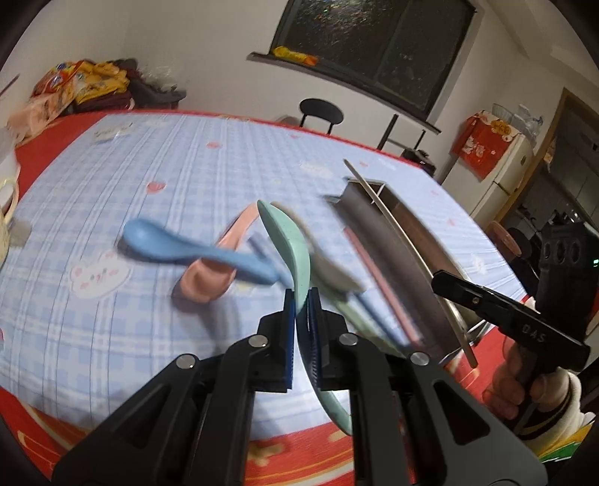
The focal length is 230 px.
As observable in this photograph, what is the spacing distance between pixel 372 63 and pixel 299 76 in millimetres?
576

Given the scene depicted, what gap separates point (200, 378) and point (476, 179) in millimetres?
2114

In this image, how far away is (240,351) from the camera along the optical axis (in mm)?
73

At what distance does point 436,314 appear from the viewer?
213 millimetres

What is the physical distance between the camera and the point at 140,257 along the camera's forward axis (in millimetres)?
172

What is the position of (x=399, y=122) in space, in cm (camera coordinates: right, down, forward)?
(73.0, -86.4, 142.3)

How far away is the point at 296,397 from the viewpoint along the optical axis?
13.6cm

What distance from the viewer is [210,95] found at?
1000 millimetres

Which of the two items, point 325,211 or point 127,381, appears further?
point 325,211

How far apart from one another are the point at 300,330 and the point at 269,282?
10.3 centimetres

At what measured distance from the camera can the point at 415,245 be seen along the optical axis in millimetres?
324

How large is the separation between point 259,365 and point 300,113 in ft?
4.631

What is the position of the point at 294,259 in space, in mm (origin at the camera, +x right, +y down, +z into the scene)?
(-3, 10, 119)

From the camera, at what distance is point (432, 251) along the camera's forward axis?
29.8cm

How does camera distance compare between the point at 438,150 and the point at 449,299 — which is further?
the point at 438,150

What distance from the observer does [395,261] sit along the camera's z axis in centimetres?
26.6

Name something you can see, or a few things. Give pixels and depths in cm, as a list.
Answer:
- blue spoon (180, 249): 17.7 cm
- long steel tray (397, 262): 26.3 cm
- pink spoon (210, 280): 16.9 cm
- mint green spoon (288, 243): 12.2 cm

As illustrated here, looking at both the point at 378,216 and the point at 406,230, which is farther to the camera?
the point at 406,230
